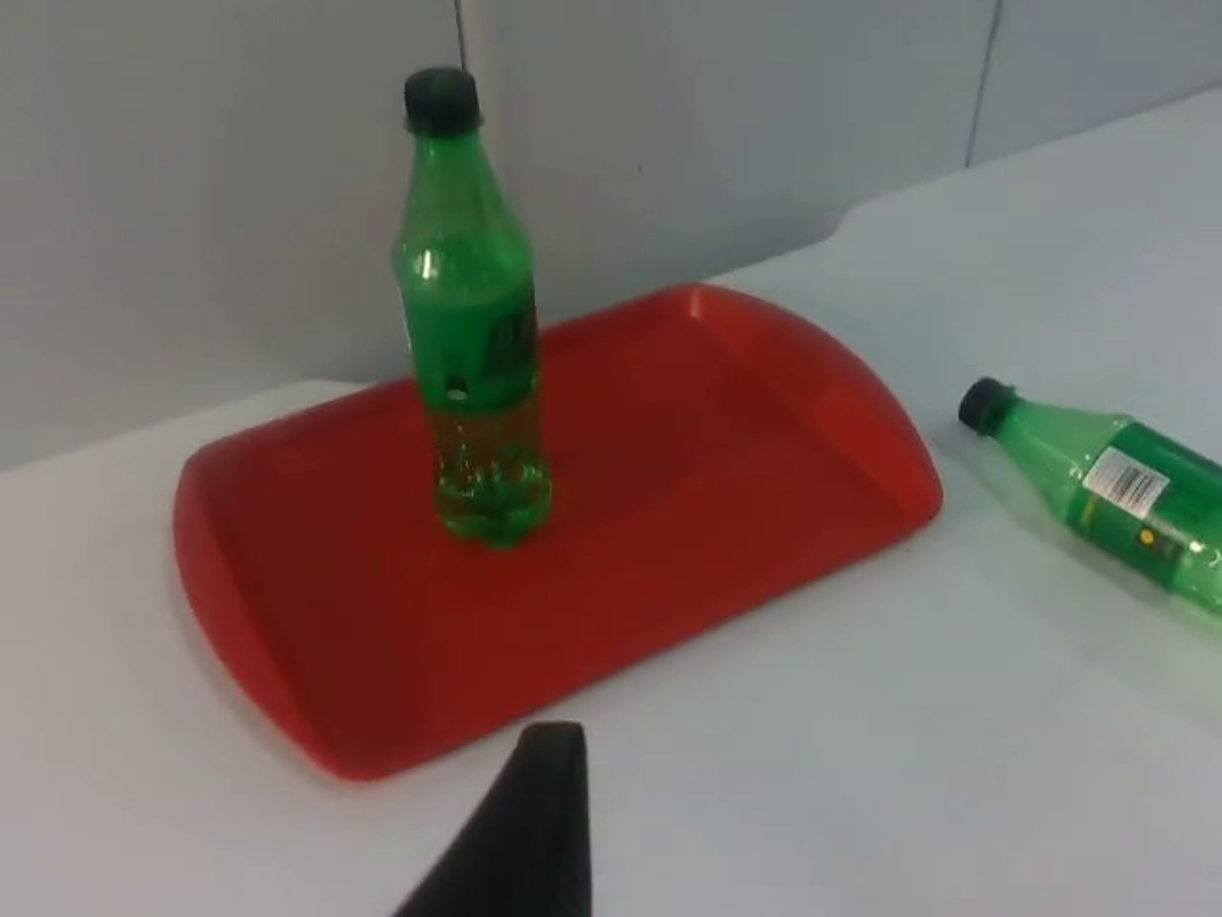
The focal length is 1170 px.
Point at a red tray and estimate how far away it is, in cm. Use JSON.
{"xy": [736, 459], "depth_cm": 65.6}
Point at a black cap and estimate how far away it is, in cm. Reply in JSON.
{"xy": [440, 94], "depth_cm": 45.7}
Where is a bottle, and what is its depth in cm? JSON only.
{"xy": [464, 268], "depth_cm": 49.3}
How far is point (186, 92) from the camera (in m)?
0.590
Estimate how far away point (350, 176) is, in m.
0.661
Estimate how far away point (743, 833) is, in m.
0.484
